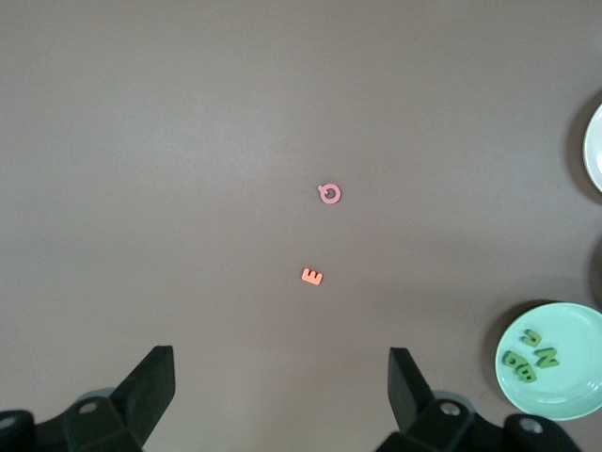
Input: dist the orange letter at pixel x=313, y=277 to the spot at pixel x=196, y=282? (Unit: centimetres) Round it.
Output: 21 centimeters
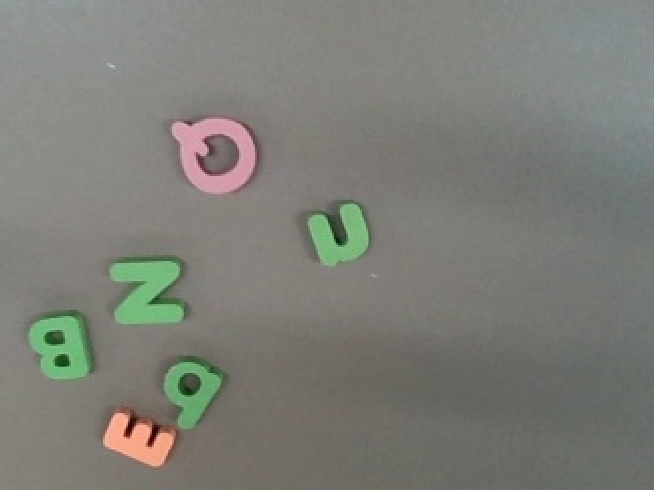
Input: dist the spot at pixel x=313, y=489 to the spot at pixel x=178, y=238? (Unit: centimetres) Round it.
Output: 14 centimeters
